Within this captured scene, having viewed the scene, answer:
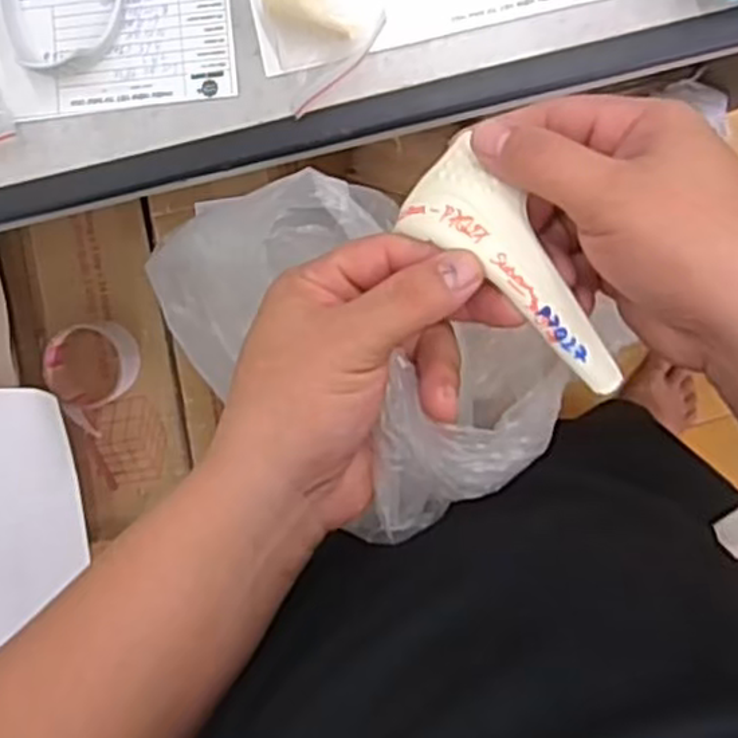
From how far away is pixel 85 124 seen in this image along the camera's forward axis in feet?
1.58

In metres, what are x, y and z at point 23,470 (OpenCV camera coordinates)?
(-0.315, 0.086, 0.793)

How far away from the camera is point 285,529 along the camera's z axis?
32.5 cm

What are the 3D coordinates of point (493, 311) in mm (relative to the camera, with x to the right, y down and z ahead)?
(45, -24, 332)

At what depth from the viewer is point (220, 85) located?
478 mm

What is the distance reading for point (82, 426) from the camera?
87.2cm

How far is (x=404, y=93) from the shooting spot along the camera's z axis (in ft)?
1.57

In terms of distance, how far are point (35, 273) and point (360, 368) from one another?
26.40 inches

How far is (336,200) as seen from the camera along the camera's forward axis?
1.361 feet

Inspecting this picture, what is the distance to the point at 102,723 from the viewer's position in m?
0.30

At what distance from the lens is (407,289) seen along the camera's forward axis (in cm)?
31.7

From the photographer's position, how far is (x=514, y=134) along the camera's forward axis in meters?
0.32

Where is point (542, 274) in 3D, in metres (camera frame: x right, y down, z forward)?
(0.062, -0.037, 0.326)
